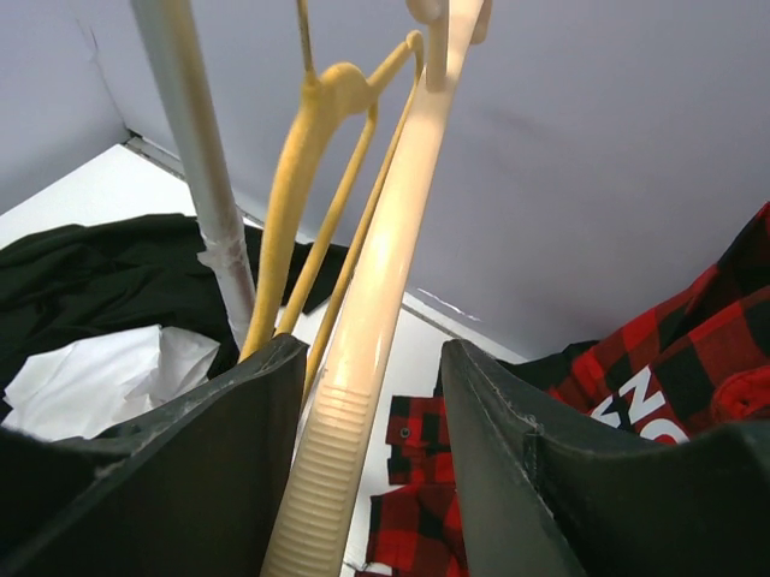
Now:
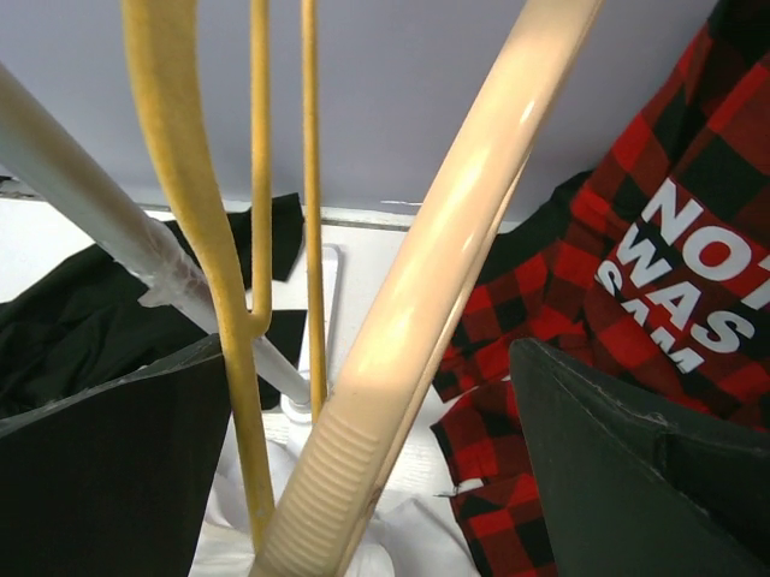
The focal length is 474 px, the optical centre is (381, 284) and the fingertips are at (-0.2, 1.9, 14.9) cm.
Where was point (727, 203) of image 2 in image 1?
[683, 404]
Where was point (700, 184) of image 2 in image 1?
[669, 380]
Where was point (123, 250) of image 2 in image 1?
[204, 215]
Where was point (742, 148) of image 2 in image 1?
[706, 363]
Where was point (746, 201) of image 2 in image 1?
[697, 409]
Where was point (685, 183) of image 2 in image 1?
[658, 374]
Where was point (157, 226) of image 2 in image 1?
[236, 211]
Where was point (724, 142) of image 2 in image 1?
[695, 352]
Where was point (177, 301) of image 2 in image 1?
[220, 270]
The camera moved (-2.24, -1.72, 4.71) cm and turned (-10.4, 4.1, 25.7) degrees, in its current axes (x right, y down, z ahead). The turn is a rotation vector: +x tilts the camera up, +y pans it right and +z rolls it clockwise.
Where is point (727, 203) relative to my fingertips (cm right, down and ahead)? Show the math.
Match in image 1: (683, 404)
Lens distortion: small
Corrected for the turn = (683, 404) rotated by (10.4, -4.1, -25.7) degrees = (640, 188)
Parallax in x = 640 − 727 = -87 px
Pixels from centre = 640 − 381 = 259 px
Depth = (focal length × move right − pixels from centre × move ahead) ÷ parallax = (474 × (-2.24) − 259 × 4.71) ÷ (-87) = (-1061.76 − 1219.89) ÷ (-87) = -2281.65 ÷ (-87) = 26.2 cm
Right of the camera ≈ 19.4 cm
Down from the camera ≈ -4.6 cm
From the fingertips = (right, down, depth) − fingertips = (19.4, -4.6, 26.2) − (-0.2, 1.9, 14.9) = (19.6, -6.5, 11.3) cm
Between the fingers? no
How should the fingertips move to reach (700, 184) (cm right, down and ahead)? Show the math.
Match in image 1: (669, 380)
Lens distortion: small
Corrected for the turn = (669, 380) rotated by (10.4, -4.1, -25.7) degrees = (620, 172)
Parallax in x = 620 − 700 = -80 px
Pixels from centre = 620 − 381 = 239 px
Depth = (focal length × move right − pixels from centre × move ahead) ÷ parallax = (474 × (-2.24) − 239 × 4.71) ÷ (-80) = (-1061.76 − 1125.69) ÷ (-80) = -2187.45 ÷ (-80) = 27.3 cm
Right of the camera ≈ 18.6 cm
Down from the camera ≈ -5.9 cm
From the fingertips = (right, down, depth) − fingertips = (18.6, -5.9, 27.3) − (-0.2, 1.9, 14.9) = (18.8, -7.8, 12.4) cm
Between the fingers? no
